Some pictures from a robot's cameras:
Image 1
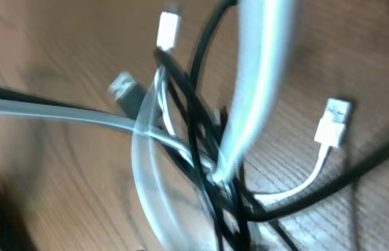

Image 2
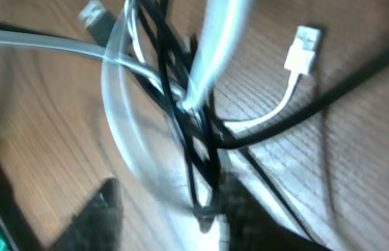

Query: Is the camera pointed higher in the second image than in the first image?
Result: no
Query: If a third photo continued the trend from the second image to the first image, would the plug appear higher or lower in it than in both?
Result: lower
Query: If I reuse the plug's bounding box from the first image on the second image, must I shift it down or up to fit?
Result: up
